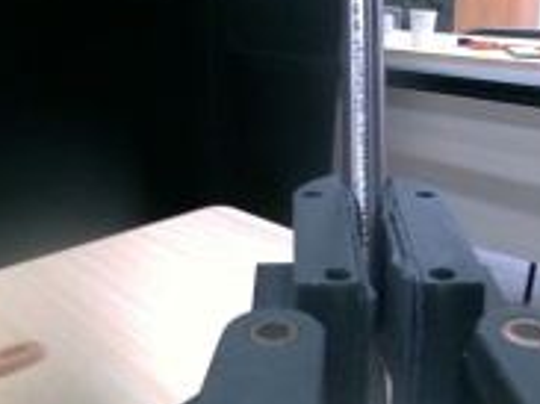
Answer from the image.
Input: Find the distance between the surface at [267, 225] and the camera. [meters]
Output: 0.74 m.
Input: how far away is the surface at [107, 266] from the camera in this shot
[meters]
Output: 0.64 m.
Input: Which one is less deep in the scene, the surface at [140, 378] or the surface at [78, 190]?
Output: The surface at [140, 378].
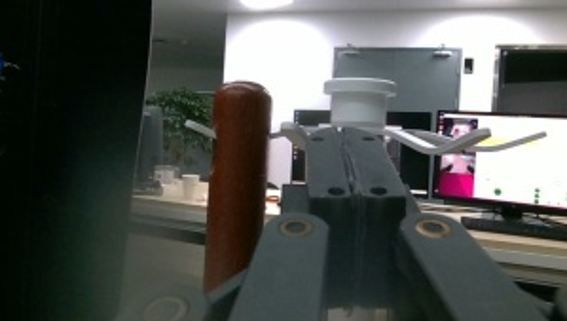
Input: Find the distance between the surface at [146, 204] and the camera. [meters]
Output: 1.59 m.
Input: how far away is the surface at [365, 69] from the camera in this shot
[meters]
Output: 4.49 m.
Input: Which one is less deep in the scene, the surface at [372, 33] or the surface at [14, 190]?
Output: The surface at [14, 190].
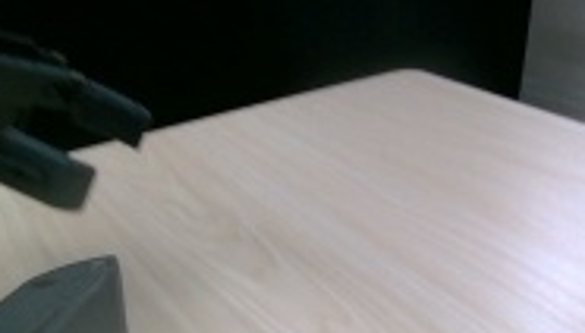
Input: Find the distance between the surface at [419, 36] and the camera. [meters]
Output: 1.62 m.
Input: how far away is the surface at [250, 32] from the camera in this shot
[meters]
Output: 1.61 m.
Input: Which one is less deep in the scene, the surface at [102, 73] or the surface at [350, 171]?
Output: The surface at [350, 171].
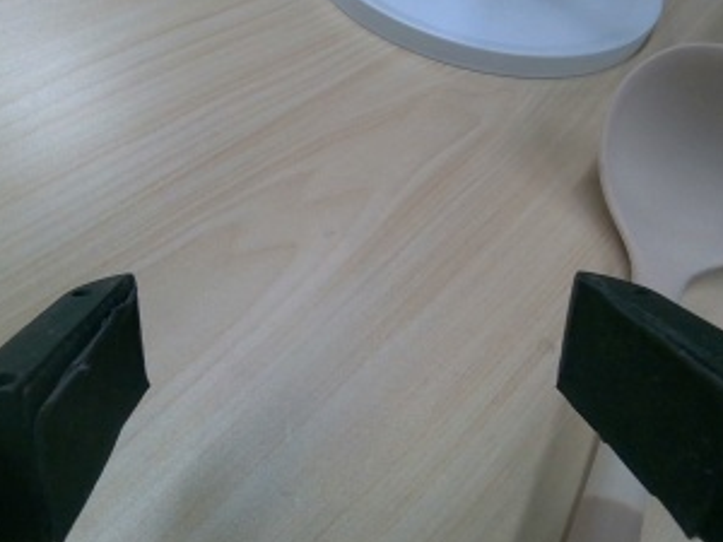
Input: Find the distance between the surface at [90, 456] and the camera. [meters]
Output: 0.07 m.
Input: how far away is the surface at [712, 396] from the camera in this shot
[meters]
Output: 0.07 m.
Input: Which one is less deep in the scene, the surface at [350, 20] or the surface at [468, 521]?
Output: The surface at [468, 521].
